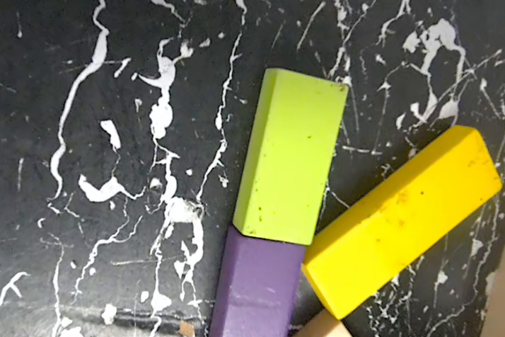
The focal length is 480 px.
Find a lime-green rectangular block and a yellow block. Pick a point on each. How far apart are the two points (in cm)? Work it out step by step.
Lime-green rectangular block: pixel (301, 105), depth ~ 17.8 cm
Yellow block: pixel (443, 184), depth ~ 19.8 cm
Difference in the image plane ~ 6.9 cm
Depth difference = 19.8 - 17.8 = 2.0 cm
Total distance = sqrt(difference in the image plane**2 + depth difference**2) = sqrt(6.9**2 + 2.0**2) = 7.2 cm
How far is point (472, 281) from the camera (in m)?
0.229
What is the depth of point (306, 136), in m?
0.181
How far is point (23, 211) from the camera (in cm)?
17.9
